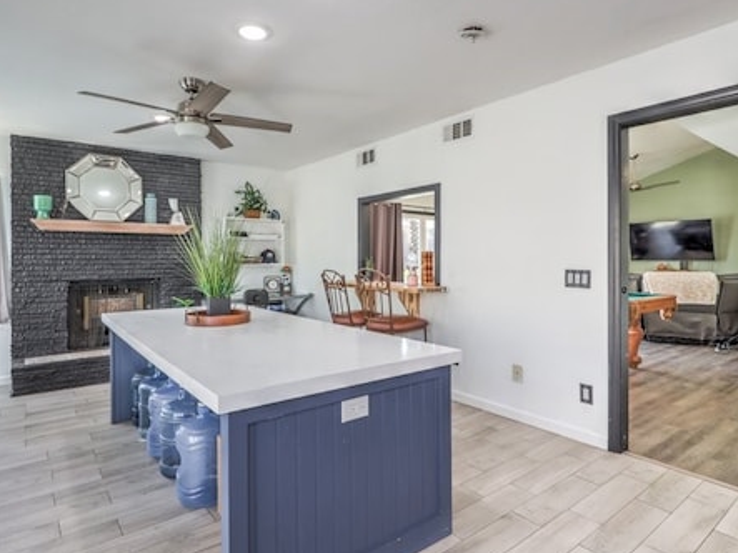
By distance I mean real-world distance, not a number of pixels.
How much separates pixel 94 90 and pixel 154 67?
715 mm

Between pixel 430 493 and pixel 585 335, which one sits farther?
pixel 585 335

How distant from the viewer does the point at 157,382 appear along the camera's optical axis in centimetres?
303

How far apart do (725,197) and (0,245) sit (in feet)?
31.2

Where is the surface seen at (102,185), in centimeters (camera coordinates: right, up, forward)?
(-290, 99, 477)

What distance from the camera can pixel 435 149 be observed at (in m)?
4.15

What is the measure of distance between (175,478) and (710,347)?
6652 millimetres

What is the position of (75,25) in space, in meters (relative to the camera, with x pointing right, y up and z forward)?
(-1.52, 1.30, 2.22)

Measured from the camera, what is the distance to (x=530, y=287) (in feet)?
11.3

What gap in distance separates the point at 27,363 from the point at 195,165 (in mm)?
2721

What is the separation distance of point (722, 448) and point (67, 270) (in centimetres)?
567

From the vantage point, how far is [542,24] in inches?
93.7

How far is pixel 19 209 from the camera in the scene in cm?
432

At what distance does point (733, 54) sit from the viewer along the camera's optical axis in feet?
8.08

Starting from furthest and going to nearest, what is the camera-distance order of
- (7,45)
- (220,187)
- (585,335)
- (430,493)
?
(220,187), (585,335), (7,45), (430,493)

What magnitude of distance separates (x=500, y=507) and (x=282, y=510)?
4.22ft

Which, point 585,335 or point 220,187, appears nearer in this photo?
point 585,335

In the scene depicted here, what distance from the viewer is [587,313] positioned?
10.2 ft

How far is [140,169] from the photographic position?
16.4 ft

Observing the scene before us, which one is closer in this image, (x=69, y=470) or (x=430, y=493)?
(x=430, y=493)

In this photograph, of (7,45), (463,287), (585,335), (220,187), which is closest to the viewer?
(7,45)

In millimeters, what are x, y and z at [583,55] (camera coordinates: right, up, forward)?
(1281, 1334, 2781)

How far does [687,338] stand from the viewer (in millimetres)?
6485
